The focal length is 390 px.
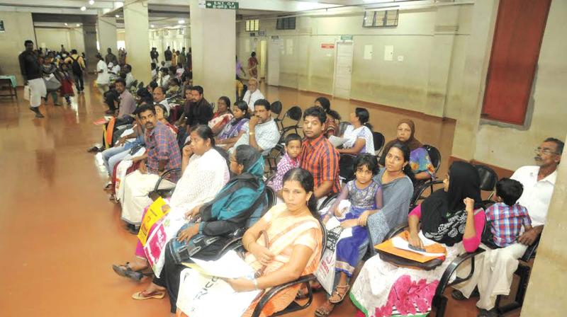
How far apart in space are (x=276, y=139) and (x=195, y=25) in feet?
14.1

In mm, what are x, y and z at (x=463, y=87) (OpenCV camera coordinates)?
(2803, -1107, 6133)

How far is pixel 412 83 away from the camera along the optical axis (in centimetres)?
1072

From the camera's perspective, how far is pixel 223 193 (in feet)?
8.58

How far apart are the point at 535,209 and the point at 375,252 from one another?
138 cm

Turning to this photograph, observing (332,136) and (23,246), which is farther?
(332,136)

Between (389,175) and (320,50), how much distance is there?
38.5ft

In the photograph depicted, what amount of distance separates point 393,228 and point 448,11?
8333mm

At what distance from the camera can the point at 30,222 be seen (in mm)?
3975

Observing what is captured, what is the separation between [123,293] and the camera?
2.86 m

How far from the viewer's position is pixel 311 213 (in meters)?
2.32

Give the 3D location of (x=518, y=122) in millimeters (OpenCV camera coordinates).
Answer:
(3393, -527, 5699)

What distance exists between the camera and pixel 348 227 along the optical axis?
271 centimetres

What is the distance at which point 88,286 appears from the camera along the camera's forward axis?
2.93m

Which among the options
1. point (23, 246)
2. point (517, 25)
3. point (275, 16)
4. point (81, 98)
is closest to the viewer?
point (23, 246)

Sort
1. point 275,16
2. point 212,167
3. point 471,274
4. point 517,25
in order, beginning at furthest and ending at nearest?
point 275,16 → point 517,25 → point 212,167 → point 471,274

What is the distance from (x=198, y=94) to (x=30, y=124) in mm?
5004

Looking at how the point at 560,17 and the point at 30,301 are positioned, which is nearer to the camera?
the point at 30,301

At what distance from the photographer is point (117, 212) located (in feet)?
14.0

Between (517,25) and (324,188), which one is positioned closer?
(324,188)

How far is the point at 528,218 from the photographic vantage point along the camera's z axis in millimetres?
2564

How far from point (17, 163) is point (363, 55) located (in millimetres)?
9555

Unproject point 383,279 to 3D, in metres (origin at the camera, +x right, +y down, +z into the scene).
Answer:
(0.58, 0.70, 2.28)
